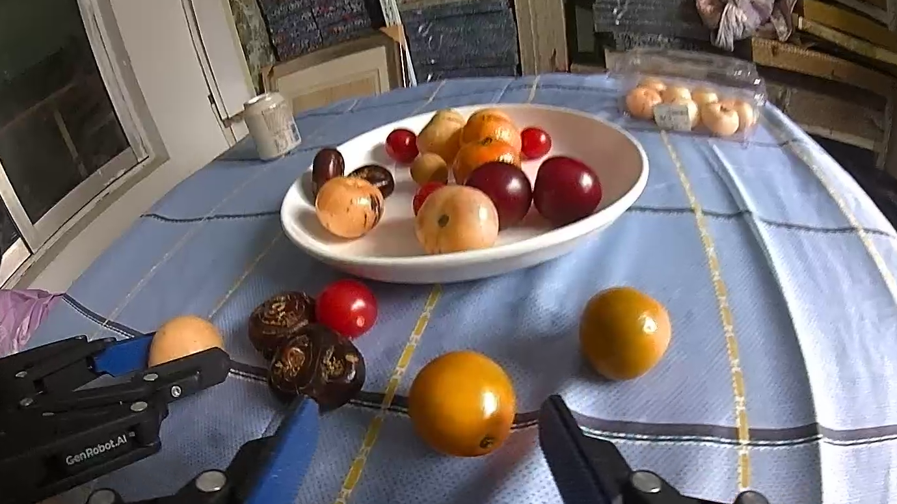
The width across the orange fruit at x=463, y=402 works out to 3.8 centimetres.
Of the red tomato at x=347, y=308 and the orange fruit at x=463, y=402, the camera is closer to the orange fruit.
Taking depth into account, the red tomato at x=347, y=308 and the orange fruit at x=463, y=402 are 8.7 centimetres apart.
